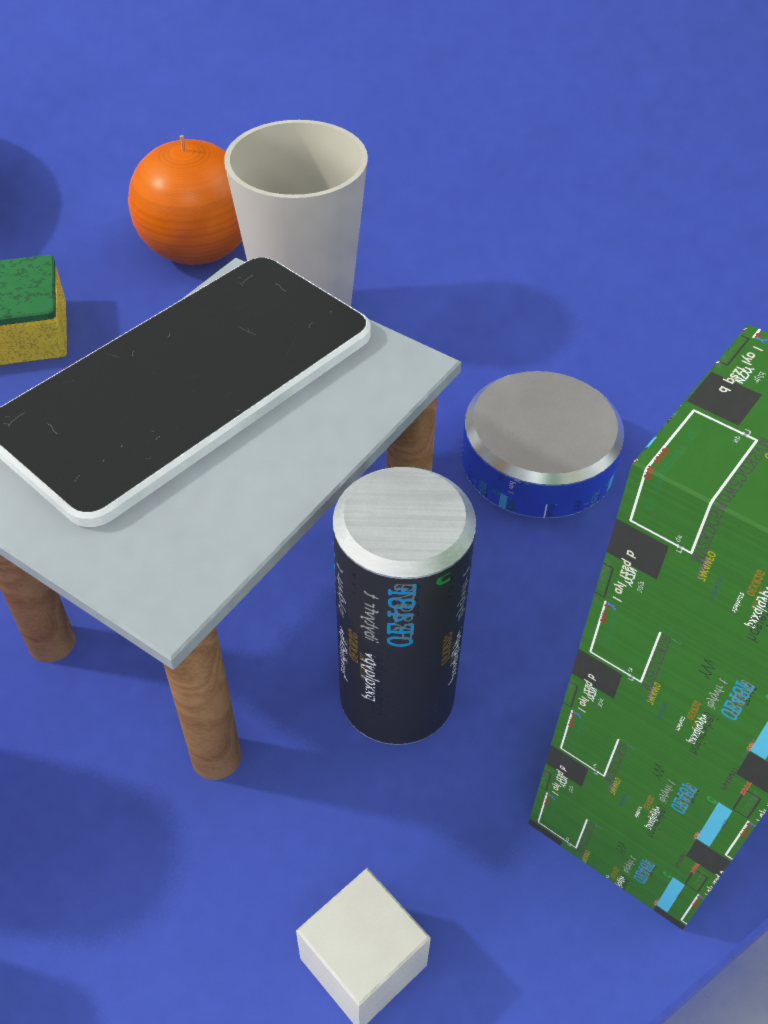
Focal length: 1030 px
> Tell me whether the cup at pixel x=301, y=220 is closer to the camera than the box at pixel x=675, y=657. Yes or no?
No
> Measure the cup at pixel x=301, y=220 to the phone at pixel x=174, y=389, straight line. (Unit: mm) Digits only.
168
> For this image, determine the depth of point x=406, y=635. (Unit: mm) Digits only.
394
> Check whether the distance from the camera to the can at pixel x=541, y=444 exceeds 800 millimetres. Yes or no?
No
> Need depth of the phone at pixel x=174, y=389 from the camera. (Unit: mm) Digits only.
431
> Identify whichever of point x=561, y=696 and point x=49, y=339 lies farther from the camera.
point x=49, y=339
